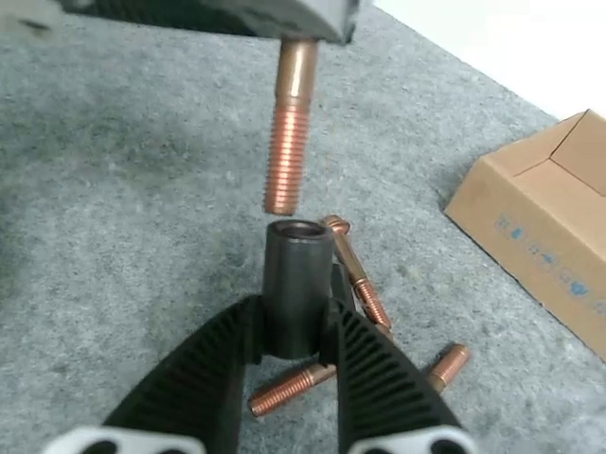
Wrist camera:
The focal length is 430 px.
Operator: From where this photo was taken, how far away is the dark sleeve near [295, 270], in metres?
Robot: 0.108
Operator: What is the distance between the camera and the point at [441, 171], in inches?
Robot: 12.9
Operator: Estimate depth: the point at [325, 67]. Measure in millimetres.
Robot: 402
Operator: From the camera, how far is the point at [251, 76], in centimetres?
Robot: 36.6
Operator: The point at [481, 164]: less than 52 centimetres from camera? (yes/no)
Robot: yes
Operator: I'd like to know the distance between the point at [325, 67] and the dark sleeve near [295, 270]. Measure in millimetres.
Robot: 336
